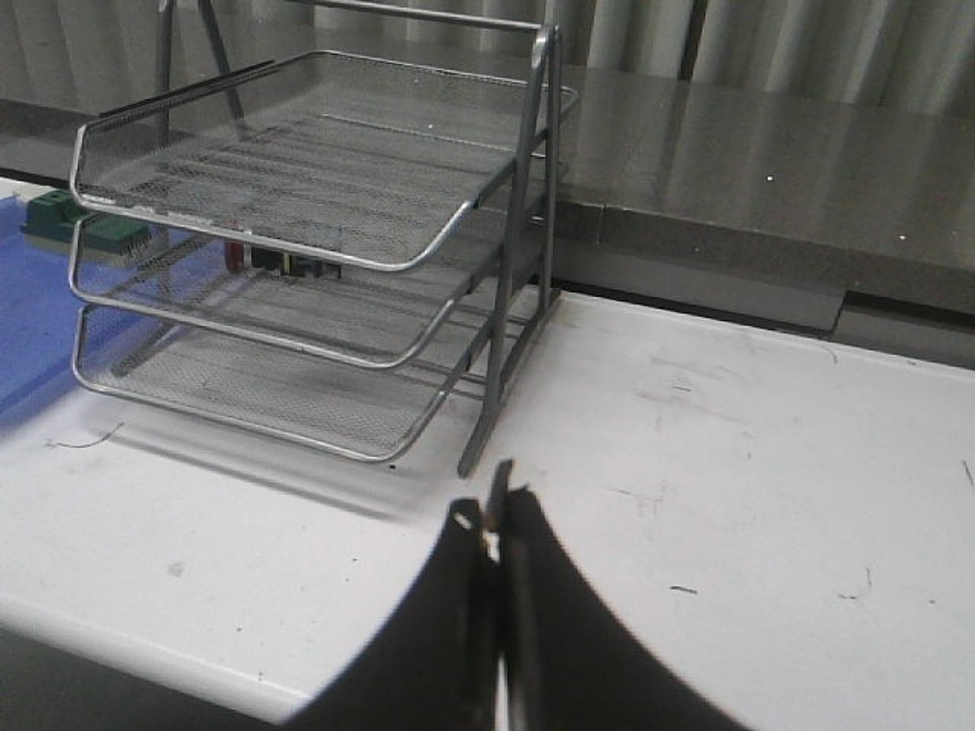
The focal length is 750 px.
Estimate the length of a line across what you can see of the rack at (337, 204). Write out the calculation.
Real span ~ 35.8 cm
Edge pixels: (73, 194), (550, 256)
Span in the image = sqrt((550 - 73)**2 + (256 - 194)**2) = 481 px
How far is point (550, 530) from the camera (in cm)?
10.0
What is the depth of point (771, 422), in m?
0.588
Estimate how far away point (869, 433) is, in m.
0.586
